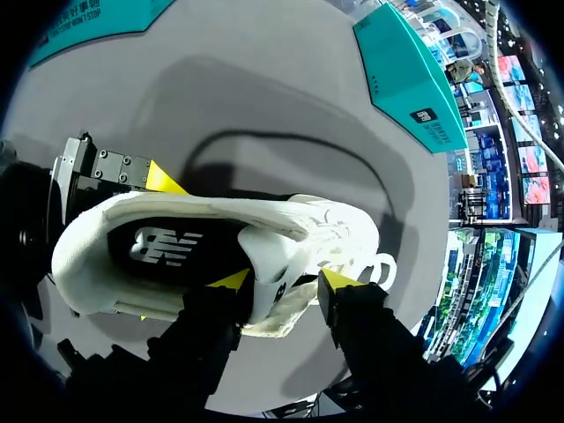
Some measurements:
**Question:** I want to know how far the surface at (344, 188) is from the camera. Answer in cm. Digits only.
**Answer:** 25.3

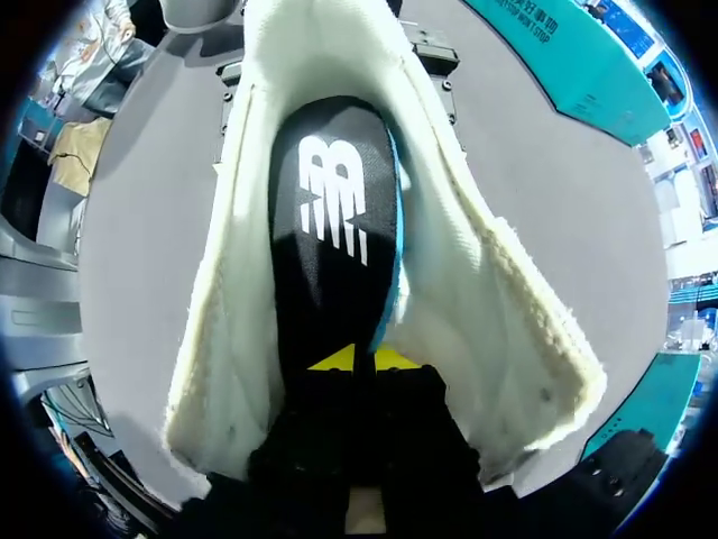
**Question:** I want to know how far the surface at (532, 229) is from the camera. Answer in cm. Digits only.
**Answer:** 14.9

